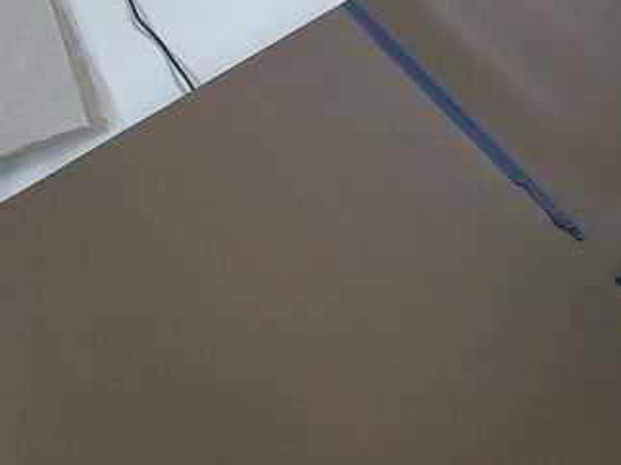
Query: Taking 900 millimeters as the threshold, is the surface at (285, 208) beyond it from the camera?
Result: No.
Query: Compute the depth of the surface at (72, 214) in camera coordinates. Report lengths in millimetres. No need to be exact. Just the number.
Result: 611
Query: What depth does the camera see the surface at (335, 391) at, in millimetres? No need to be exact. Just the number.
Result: 530
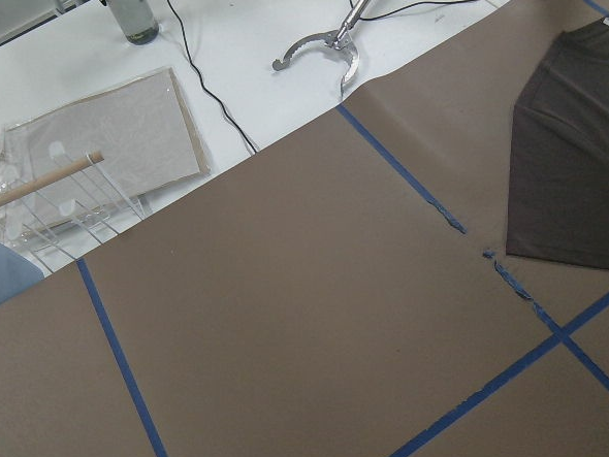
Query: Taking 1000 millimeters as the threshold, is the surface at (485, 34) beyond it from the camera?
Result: No.
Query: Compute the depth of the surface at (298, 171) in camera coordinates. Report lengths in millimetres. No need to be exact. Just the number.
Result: 629
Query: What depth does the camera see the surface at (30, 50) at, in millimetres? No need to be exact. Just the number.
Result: 1001
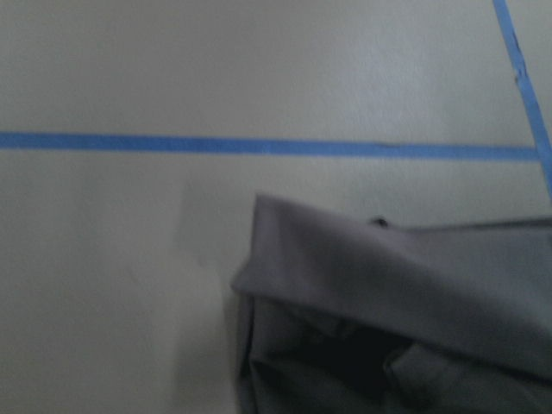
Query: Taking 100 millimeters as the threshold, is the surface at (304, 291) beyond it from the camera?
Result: Yes.
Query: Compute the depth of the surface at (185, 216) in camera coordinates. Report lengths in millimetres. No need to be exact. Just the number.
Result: 209
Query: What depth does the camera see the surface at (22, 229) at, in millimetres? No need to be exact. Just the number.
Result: 201
